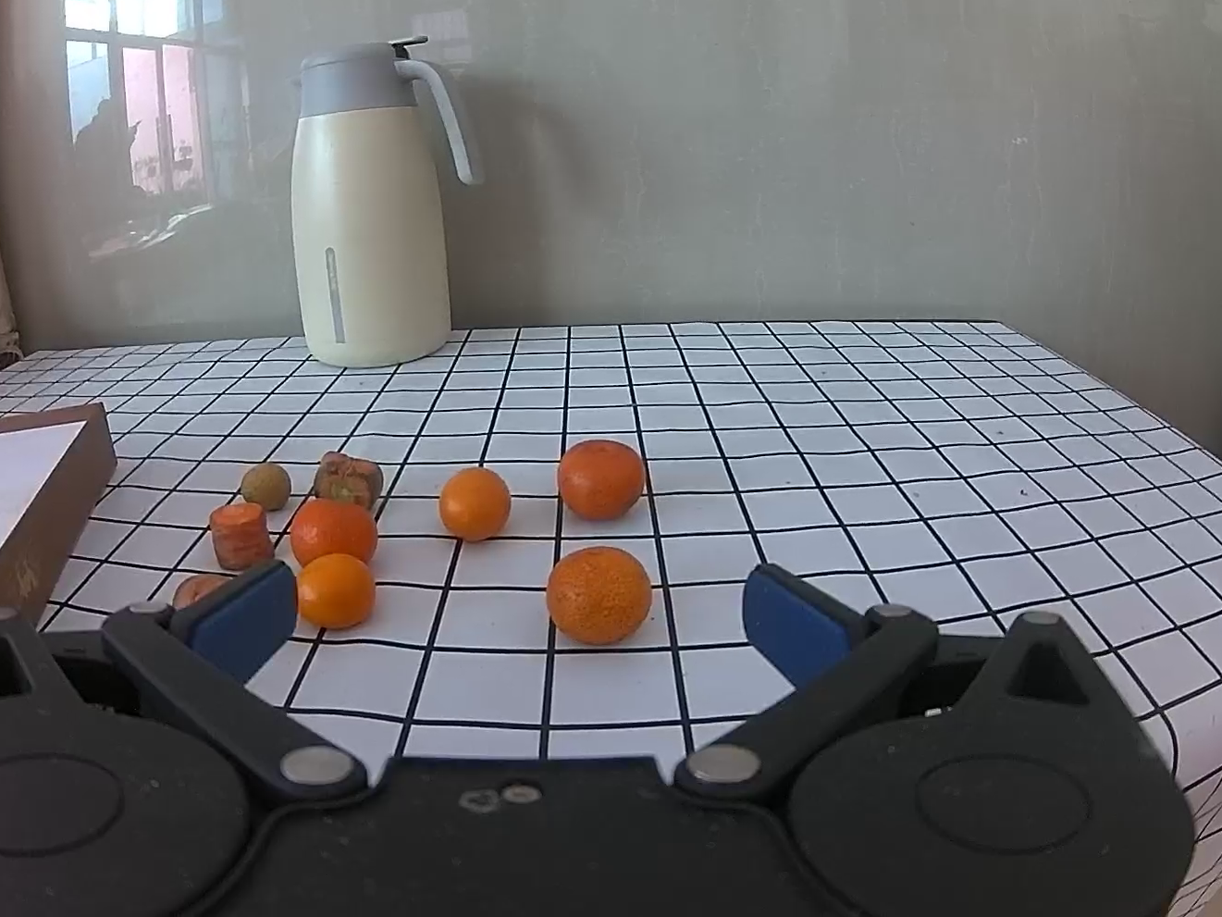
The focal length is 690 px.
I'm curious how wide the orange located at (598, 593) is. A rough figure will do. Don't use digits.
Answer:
four centimetres
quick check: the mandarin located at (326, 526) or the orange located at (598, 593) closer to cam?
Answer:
the orange
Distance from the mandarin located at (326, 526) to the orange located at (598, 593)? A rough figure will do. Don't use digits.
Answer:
twelve centimetres
